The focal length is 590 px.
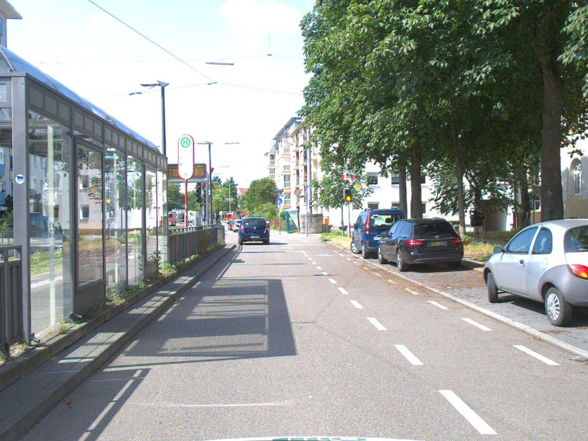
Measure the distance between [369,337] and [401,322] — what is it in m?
1.32

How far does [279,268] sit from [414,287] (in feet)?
19.2

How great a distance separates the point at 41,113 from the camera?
613 centimetres

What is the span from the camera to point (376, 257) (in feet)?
75.0

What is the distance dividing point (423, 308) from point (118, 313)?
5.12 metres

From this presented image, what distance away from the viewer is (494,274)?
35.5ft

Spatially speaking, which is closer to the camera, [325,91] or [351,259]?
[351,259]

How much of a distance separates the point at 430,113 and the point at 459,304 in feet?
28.1

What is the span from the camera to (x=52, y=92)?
639cm

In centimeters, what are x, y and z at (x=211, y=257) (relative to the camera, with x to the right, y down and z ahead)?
(-299, 127, 2137)

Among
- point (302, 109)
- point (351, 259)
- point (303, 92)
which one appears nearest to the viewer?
point (351, 259)

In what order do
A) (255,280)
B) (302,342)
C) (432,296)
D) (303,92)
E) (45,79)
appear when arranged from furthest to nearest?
(303,92) → (255,280) → (432,296) → (302,342) → (45,79)

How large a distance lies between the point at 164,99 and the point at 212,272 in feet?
15.6

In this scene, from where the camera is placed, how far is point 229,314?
9.52 meters

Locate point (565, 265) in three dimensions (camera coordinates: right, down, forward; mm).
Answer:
(3816, 609, 8371)

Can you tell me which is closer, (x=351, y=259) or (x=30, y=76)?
(x=30, y=76)

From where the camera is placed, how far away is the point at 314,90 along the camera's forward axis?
1147 inches

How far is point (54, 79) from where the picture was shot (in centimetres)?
748

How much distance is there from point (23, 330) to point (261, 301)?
5.78 m

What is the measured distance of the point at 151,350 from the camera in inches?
269

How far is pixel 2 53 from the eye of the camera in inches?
224

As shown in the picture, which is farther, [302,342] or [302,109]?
[302,109]

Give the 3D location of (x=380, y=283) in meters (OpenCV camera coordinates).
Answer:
(2.10, 1.45, 14.45)
